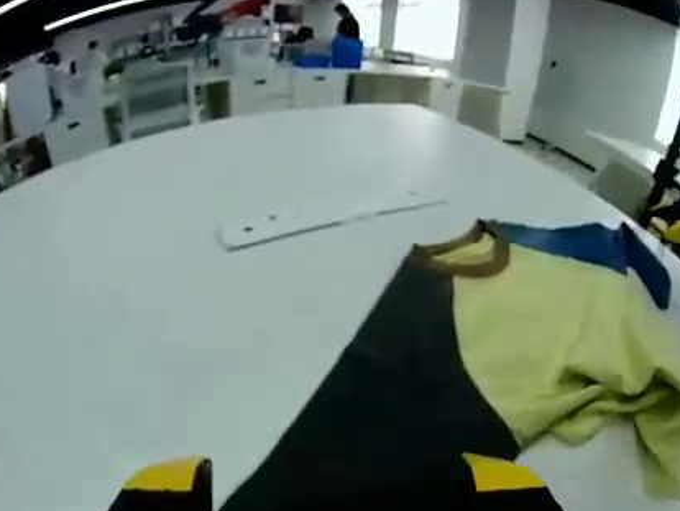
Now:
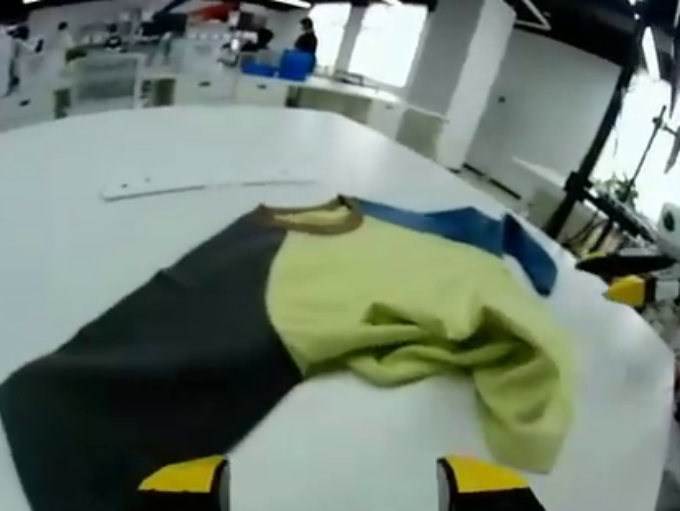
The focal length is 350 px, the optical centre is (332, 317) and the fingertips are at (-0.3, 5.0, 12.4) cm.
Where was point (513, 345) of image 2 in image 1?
[668, 391]
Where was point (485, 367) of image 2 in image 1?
[644, 412]
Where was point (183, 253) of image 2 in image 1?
[361, 320]
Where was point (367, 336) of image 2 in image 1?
[566, 402]
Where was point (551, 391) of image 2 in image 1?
out of view
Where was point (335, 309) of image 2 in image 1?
[528, 371]
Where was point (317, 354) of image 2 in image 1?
[532, 429]
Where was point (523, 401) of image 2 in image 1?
out of view
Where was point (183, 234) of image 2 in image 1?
[345, 291]
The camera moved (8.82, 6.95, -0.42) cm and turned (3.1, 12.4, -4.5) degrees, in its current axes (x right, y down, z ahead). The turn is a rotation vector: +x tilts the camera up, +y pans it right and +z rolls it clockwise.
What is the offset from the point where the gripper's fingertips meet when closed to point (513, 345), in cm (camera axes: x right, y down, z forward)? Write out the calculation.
In image 1: (668, 391)
Lens distortion: too large to triangulate
Depth by eye ≈ 22.3 cm
Right of the camera ≈ 12.8 cm
Down from the camera ≈ 2.0 cm
Offset = (right, down, depth) − fingertips = (12.8, 2.0, 22.3) − (-0.3, 5.0, 12.4) = (13.1, -3.0, 9.9) cm
If I closed now, would that point be between the fingertips? no
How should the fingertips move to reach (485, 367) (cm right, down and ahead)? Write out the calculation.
In image 1: (644, 412)
Lens distortion: too large to triangulate
Depth by eye ≈ 23.8 cm
Right of the camera ≈ 11.2 cm
Down from the camera ≈ 3.6 cm
Offset = (right, down, depth) − fingertips = (11.2, 3.6, 23.8) − (-0.3, 5.0, 12.4) = (11.5, -1.4, 11.4) cm
If I closed now, would that point be between the fingertips? no
